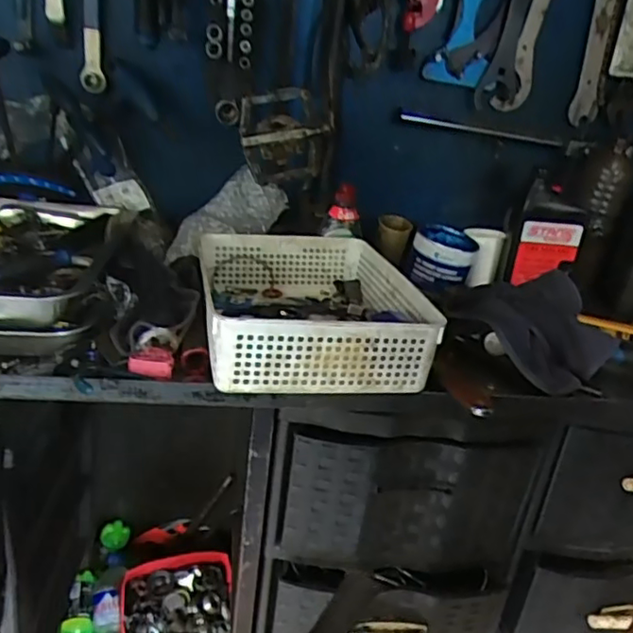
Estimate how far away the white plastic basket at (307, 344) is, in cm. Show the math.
Endpoints: (205, 319), (446, 319)
Real size ≈ 30.4 cm
Apparent size = 446 - 205 = 241 px
Focal length ≈ 600 px
Distance = focal length × real size / apparent size = 600 × 30.4 / 241 = 75.7 cm
